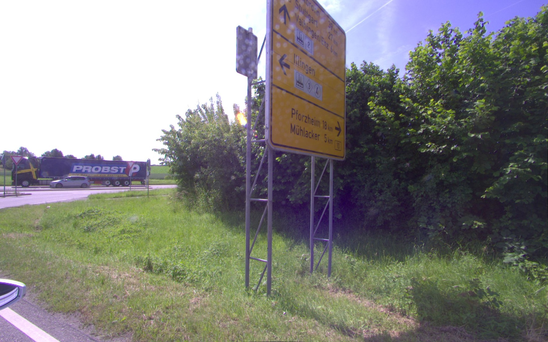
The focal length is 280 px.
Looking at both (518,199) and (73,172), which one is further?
(73,172)

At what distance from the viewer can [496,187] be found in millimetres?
5967

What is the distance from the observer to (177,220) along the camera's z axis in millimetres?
10070

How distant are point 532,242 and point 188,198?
1156 cm

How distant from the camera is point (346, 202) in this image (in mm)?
9079

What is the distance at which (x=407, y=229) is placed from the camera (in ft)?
23.4

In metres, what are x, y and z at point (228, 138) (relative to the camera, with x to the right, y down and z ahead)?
(-1.50, -1.21, 9.19)

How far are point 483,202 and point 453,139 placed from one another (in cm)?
156

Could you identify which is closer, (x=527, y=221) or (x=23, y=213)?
(x=527, y=221)

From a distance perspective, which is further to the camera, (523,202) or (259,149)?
(259,149)

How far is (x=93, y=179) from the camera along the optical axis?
42580 mm

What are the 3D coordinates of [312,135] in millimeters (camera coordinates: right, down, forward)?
(625, -645, 4601)

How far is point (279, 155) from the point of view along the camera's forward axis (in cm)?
876

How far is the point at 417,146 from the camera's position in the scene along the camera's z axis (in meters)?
7.35

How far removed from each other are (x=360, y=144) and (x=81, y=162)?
45102 mm

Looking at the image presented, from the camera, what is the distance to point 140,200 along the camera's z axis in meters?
18.6

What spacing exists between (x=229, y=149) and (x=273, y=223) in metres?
3.02

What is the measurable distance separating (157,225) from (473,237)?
8.98 metres

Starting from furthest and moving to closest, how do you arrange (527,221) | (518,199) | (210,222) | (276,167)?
(210,222), (276,167), (527,221), (518,199)

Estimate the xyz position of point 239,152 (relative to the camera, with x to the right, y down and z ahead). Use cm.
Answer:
(-146, -97, 1188)

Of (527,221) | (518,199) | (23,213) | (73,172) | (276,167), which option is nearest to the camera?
(518,199)

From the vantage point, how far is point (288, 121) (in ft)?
13.2

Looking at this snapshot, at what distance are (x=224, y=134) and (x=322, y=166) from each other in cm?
335
